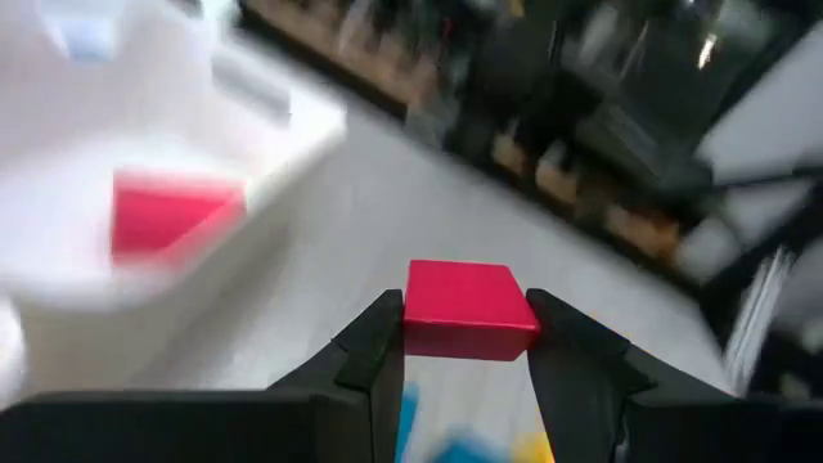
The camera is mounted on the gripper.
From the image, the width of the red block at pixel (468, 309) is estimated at 2.8 cm.
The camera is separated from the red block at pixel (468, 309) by 9.5 cm.
